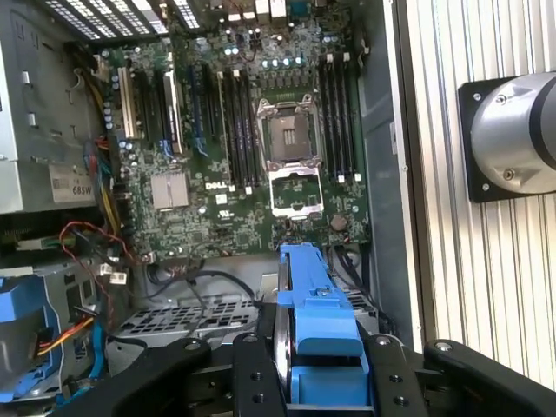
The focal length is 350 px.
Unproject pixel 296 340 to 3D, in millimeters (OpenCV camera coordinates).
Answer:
(6, 38, 101)

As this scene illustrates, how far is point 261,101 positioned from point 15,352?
0.388m

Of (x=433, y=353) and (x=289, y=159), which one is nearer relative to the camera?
(x=433, y=353)

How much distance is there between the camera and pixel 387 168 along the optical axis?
1.136 ft

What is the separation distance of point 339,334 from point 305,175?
0.350 m

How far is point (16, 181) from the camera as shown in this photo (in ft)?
0.970

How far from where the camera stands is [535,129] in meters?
0.360

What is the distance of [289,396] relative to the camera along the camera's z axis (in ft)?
0.329

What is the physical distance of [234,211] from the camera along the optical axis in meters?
0.443

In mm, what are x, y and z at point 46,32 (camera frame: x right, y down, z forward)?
(-237, -186, 350)

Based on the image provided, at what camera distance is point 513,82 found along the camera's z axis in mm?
427

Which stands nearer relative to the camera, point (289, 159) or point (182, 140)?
point (182, 140)

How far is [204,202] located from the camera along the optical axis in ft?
1.453

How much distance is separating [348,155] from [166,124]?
0.234 meters

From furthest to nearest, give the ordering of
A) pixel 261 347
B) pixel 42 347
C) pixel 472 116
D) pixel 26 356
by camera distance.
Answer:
pixel 472 116 > pixel 26 356 > pixel 42 347 > pixel 261 347

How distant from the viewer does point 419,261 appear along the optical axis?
0.972 ft

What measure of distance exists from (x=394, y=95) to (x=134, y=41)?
337mm
